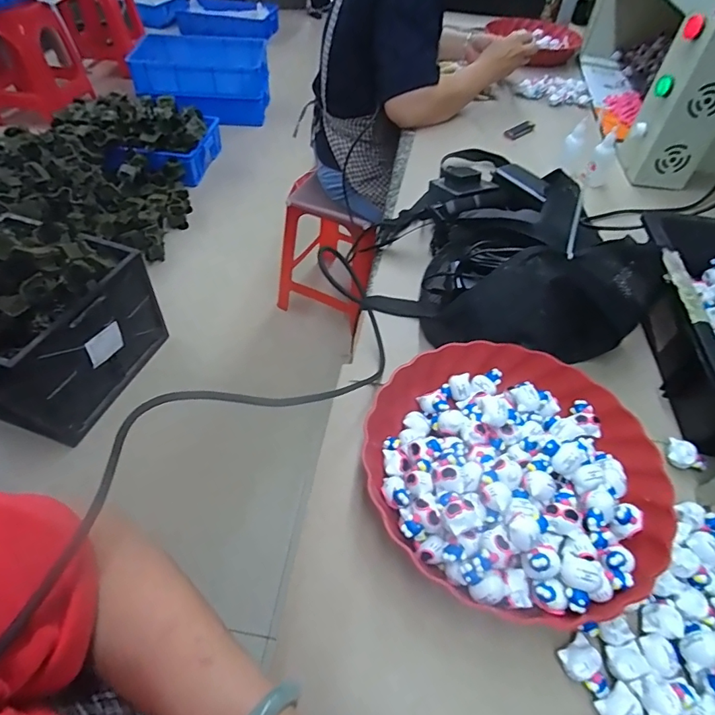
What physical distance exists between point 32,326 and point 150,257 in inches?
28.84

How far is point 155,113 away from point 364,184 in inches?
56.58

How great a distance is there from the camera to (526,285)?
45.9 centimetres

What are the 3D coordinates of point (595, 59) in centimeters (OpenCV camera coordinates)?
(63.1, -79.0, 122.5)

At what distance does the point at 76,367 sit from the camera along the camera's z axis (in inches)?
44.81

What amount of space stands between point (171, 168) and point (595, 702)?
2.194 meters

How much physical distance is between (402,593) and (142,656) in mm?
178

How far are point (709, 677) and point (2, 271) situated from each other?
1.377m

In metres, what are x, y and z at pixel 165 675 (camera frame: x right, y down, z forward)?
(-0.114, 0.189, 0.276)

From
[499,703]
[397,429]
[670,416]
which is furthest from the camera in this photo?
[670,416]

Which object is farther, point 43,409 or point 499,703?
point 43,409

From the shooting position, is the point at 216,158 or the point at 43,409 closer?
the point at 43,409

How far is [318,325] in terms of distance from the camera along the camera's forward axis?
1527 mm

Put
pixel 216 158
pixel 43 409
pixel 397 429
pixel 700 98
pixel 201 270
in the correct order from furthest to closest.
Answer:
pixel 216 158 → pixel 201 270 → pixel 43 409 → pixel 700 98 → pixel 397 429

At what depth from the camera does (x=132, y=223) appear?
5.878 ft

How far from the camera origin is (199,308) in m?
1.624

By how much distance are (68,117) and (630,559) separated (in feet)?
8.354

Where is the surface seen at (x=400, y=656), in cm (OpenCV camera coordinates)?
(3.1, 21.2, 33.0)

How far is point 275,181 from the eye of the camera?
77.29 inches

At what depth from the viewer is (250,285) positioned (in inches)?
64.33

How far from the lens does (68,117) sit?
203.0cm

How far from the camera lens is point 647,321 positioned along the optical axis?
532mm

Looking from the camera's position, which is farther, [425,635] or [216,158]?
[216,158]
